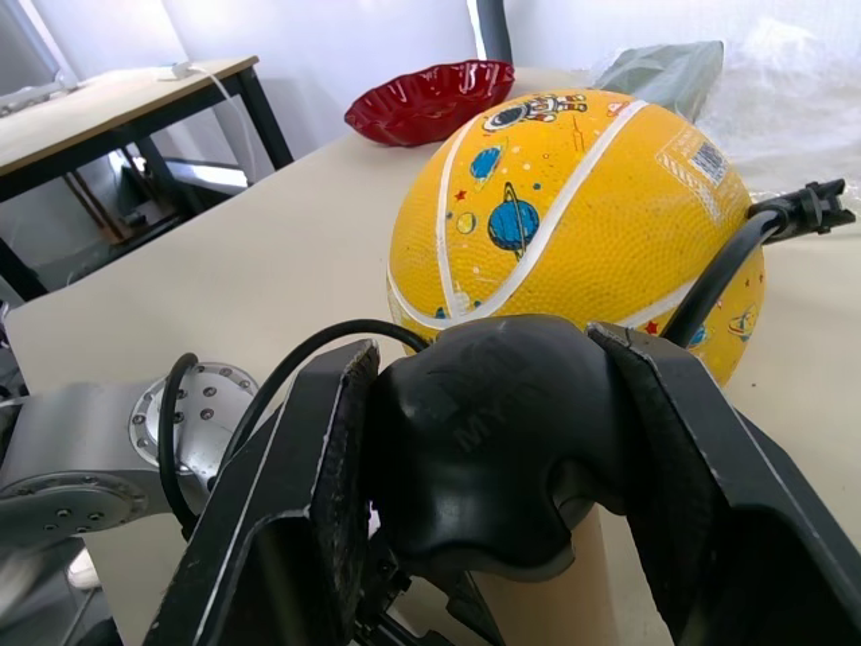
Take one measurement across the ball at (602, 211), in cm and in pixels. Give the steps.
Physical size ≈ 15.3 cm
Edge pixels: (399, 214), (746, 210)
Apparent size = sqrt((746 - 399)^2 + (214 - 210)^2) = 347 px
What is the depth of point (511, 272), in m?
0.208
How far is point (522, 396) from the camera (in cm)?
7.3
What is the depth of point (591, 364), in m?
0.078
